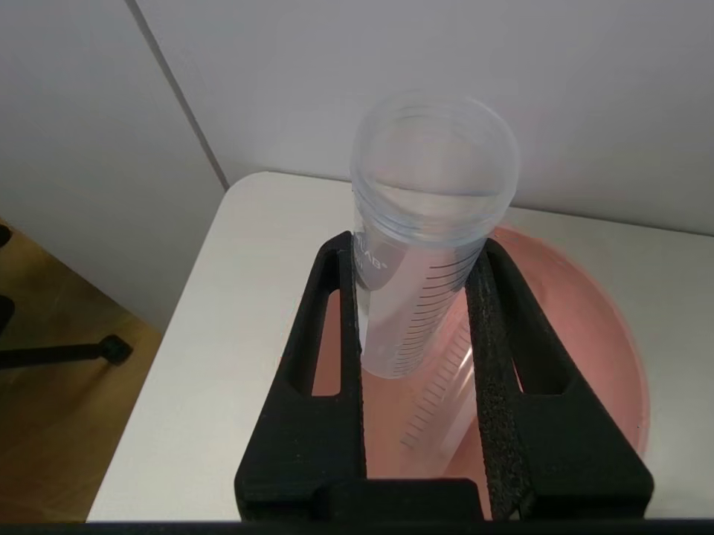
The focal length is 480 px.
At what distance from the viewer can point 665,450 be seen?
0.25 m

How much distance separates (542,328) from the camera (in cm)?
8.9

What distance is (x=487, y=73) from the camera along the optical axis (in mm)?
233

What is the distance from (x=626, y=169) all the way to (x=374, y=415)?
200 mm

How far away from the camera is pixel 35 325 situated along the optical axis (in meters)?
1.16

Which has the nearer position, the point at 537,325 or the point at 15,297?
the point at 537,325

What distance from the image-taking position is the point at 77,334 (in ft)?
3.73

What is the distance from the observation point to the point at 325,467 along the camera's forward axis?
0.226ft

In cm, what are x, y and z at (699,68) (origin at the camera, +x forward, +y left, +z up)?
(20.5, -15.2, 8.8)

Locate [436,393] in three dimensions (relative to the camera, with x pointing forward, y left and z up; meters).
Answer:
(0.258, -0.043, -0.068)

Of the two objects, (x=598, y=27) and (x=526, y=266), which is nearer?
(x=598, y=27)

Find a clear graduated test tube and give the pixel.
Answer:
(432,223)

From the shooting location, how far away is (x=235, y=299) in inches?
12.41

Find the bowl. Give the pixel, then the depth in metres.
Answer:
(583, 335), 0.221 metres

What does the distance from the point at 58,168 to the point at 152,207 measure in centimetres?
8.5

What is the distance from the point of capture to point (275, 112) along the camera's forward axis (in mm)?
295

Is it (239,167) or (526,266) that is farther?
(239,167)

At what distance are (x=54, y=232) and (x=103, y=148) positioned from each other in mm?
267

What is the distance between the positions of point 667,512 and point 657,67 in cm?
21.8
